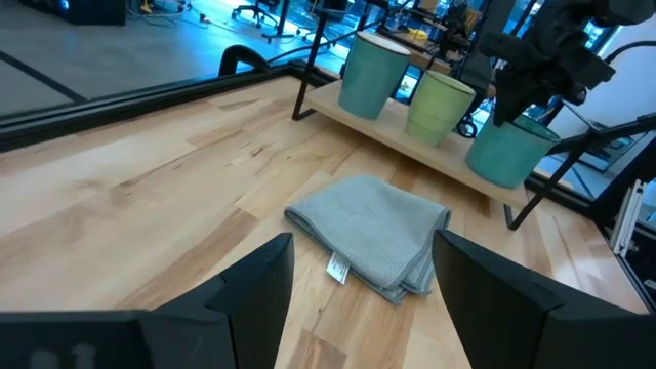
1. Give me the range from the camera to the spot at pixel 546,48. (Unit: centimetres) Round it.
41
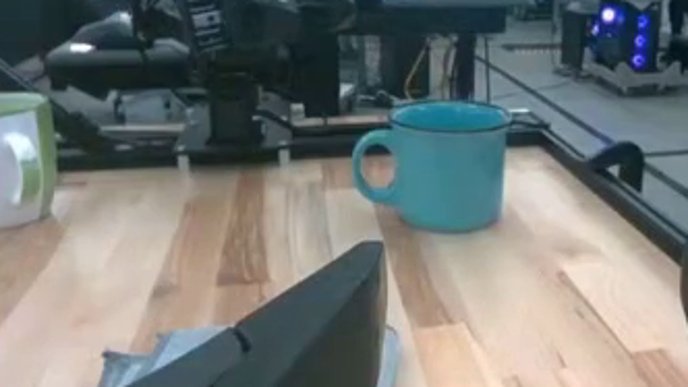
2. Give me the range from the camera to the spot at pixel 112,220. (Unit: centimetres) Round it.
66
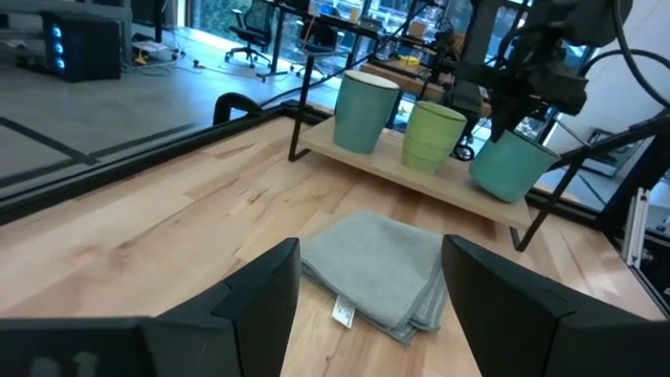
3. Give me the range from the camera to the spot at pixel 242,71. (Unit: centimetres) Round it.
450
